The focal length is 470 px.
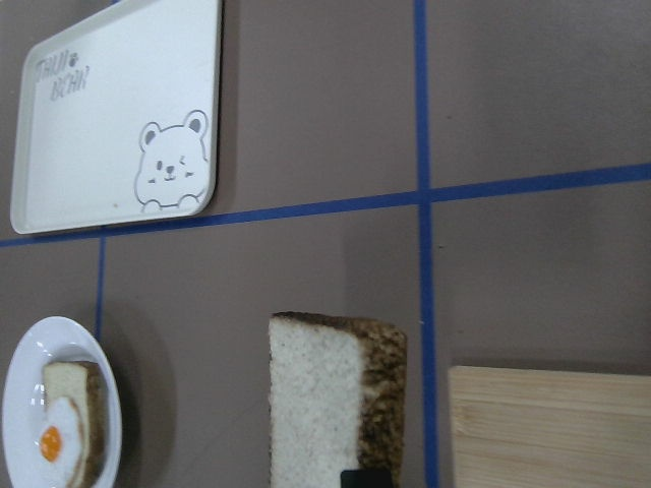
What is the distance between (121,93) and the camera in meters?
0.565

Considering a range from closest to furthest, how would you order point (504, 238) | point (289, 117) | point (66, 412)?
point (504, 238), point (289, 117), point (66, 412)

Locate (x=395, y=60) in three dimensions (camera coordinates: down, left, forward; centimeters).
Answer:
(-14.7, -5.5, 37.9)

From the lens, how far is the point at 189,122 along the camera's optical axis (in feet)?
1.624

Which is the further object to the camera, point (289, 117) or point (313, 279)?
point (289, 117)

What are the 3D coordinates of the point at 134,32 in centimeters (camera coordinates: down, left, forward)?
(-25.3, 23.1, 56.5)

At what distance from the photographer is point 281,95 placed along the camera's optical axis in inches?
17.20

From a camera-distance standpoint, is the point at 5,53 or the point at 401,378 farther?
the point at 5,53

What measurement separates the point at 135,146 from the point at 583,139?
0.452 m

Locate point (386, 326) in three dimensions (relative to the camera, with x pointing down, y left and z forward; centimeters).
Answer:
(2.9, -2.0, 16.0)

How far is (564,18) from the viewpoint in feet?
1.037

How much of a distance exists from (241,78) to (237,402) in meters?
0.309

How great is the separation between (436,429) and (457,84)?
0.250 meters

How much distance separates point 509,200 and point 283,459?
8.97 inches

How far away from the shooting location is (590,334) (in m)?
0.288

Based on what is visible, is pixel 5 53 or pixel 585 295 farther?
pixel 5 53

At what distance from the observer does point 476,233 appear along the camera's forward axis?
33.0cm

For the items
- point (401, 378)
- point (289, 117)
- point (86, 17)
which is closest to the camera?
point (401, 378)

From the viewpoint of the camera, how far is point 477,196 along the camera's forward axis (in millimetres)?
333

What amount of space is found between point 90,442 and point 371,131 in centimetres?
40.8

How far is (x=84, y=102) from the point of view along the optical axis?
608 mm

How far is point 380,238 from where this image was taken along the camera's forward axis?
0.368 meters

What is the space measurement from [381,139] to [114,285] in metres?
0.351
